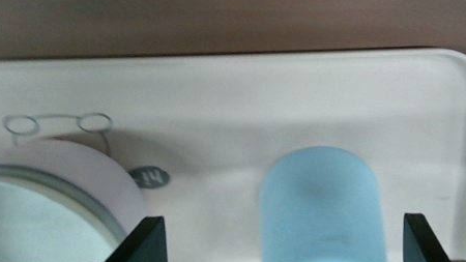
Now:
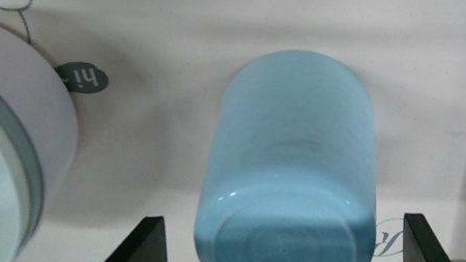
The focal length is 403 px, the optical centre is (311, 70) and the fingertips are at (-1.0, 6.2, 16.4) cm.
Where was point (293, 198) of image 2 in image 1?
out of view
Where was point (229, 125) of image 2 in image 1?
[277, 219]
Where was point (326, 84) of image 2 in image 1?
[344, 178]
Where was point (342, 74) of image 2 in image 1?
[354, 164]
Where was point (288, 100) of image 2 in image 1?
[319, 198]
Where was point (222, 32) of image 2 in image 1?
[258, 137]
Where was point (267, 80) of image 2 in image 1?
[299, 177]
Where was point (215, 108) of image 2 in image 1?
[256, 192]
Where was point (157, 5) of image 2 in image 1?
[208, 121]
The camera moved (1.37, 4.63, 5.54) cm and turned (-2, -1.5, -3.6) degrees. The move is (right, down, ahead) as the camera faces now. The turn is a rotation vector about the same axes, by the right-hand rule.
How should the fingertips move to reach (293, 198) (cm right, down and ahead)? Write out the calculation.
Same point in image 1: out of view, so can't triangulate
Depth by eye ≈ 11.1 cm
Right of the camera = (x - centre x) * depth / focal length = (293 - 311) * 11.1 / 403 = -0.5 cm
Down from the camera = (y - centre y) * depth / focal length = (198 - 70) * 11.1 / 403 = 3.5 cm
From the fingertips = (right, down, depth) - fingertips = (-0.5, 3.5, 11.1) - (-1.0, 6.2, 16.4) = (0.5, -2.7, -5.3) cm
If I closed now, would that point be between the fingertips? no
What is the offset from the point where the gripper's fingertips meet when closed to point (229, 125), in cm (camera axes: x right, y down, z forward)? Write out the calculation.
Same point in image 1: (277, 219)
Lens distortion: small
Corrected for the turn = (277, 219) rotated by (2, 1.5, 3.6) degrees = (279, 201)
Shift in y = 201 - 125 = 76 px
Pixels from centre = 201 - 70 = 131 px
Depth = (focal length * move down - pixels from centre * move ahead) / shift = (403 * 4.63 - 131 * 5.54) / 76 = (1865.89 - 725.74) / 76 = 1140.15 / 76 = 15.0 cm
Right of the camera = (x - centre x) * depth / focal length = (229 - 311) * 15.0 / 403 = -3.1 cm
Down from the camera = (y - centre y) * depth / focal length = (125 - 70) * 15.0 / 403 = 2.0 cm
From the fingertips = (right, down, depth) - fingertips = (-3.1, 2.0, 15.0) - (-1.0, 6.2, 16.4) = (-2.1, -4.2, -1.4) cm
If I closed now, would that point be between the fingertips? no
